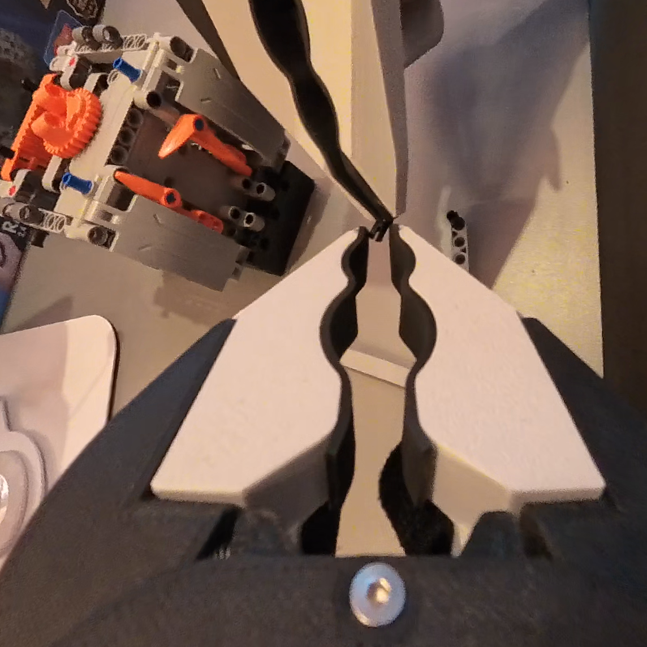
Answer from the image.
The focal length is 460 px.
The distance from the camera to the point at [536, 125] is 18.6 cm.
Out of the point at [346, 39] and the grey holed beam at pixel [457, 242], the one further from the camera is the grey holed beam at pixel [457, 242].
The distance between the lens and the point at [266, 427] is 7.6 cm.
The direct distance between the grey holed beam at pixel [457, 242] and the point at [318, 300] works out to 11.7 cm.
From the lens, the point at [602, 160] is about 16.0 cm away.
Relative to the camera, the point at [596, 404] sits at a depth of 7.2 cm.
